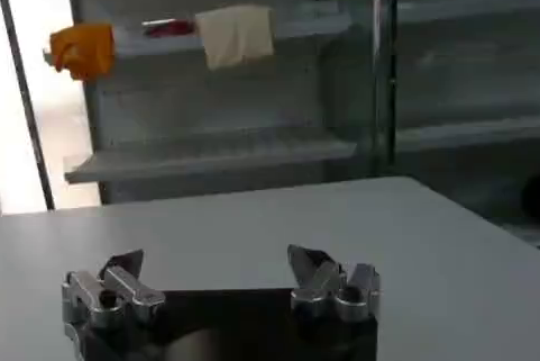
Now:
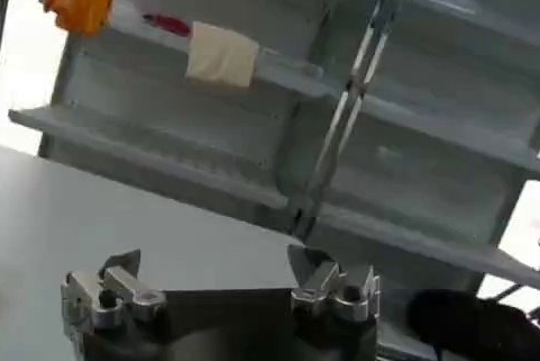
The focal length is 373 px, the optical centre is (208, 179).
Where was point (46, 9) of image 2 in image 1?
[59, 69]
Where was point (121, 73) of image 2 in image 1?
[145, 96]
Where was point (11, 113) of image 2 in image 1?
[66, 176]
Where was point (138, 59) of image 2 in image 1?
[154, 76]
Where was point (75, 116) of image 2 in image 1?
[122, 154]
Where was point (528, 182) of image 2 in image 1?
out of view
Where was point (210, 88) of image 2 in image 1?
[232, 72]
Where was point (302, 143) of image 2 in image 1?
[348, 83]
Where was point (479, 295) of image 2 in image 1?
out of view
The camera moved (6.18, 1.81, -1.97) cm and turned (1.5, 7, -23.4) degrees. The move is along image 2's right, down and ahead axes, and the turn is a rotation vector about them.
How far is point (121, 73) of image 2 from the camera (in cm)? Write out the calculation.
Match in image 1: (145, 96)
Lens distortion: small
Corrected for the turn = (145, 96) rotated by (-1.5, -7, 23.4) degrees = (136, 76)
Shift in x = 136 − 121 = 15 px
Pixels from centre = 136 − 208 = -72 px
Depth = (focal length × move right − pixels from centre × move ahead) ÷ shift = (373 × 6.18 − (-72) × (-1.97)) ÷ 15 = (2305.14 − 141.84) ÷ 15 = 2163.3 ÷ 15 = 144.2 cm
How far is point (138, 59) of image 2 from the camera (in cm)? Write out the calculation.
Match in image 1: (154, 76)
Lens distortion: small
Corrected for the turn = (154, 76) rotated by (-1.5, -7, 23.4) degrees = (153, 62)
Shift in x = 153 − 138 = 15 px
Pixels from centre = 153 − 208 = -55 px
Depth = (focal length × move right − pixels from centre × move ahead) ÷ shift = (373 × 6.18 − (-55) × (-1.97)) ÷ 15 = (2305.14 − 108.35) ÷ 15 = 2196.79 ÷ 15 = 146.5 cm
